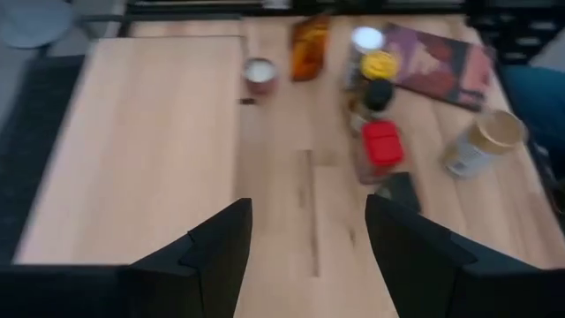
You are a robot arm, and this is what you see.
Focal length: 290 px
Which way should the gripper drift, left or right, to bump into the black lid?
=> right
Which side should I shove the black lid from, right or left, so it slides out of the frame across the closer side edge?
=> left
